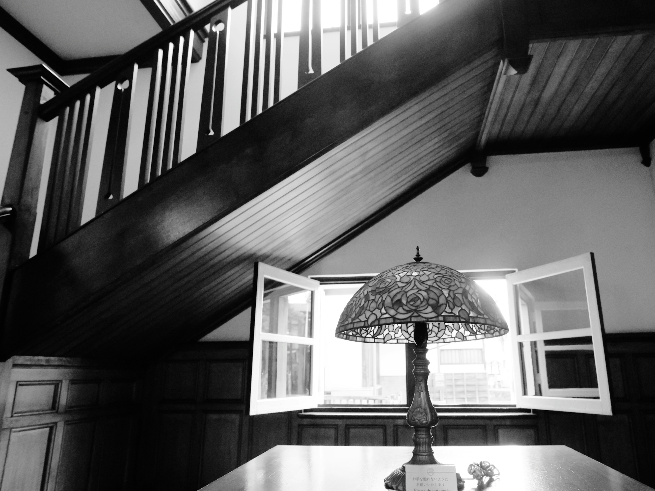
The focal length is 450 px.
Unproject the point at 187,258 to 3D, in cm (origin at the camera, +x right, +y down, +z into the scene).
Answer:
(-78, 8, 262)

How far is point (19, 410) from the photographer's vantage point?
8.82 ft

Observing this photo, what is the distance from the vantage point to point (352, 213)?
3.59 metres

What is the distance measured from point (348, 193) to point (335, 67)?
0.96m

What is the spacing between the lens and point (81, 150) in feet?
8.28

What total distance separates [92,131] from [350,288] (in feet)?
8.28

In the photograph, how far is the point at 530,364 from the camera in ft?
11.1

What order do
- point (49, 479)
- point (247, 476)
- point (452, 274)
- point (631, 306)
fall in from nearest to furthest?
point (452, 274), point (247, 476), point (49, 479), point (631, 306)

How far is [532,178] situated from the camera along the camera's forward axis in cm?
389

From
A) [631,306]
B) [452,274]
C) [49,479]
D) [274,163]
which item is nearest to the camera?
[452,274]

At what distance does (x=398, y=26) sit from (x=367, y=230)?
1942 millimetres

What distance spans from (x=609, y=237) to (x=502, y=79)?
176 cm

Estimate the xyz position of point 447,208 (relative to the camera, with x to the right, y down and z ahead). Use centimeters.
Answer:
(110, -33, 397)

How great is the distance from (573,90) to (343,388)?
4009mm

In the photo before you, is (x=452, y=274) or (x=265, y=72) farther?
(x=265, y=72)

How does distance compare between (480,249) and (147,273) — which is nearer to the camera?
(147,273)

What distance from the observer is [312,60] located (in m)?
3.45

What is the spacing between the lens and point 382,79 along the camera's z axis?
2.32 metres

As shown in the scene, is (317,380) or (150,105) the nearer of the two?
(150,105)

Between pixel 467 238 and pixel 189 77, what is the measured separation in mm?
2960

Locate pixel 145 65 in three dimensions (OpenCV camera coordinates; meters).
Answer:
(-1.08, -1.09, 2.87)

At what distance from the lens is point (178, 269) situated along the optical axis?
2.69 meters

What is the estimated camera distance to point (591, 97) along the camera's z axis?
316cm
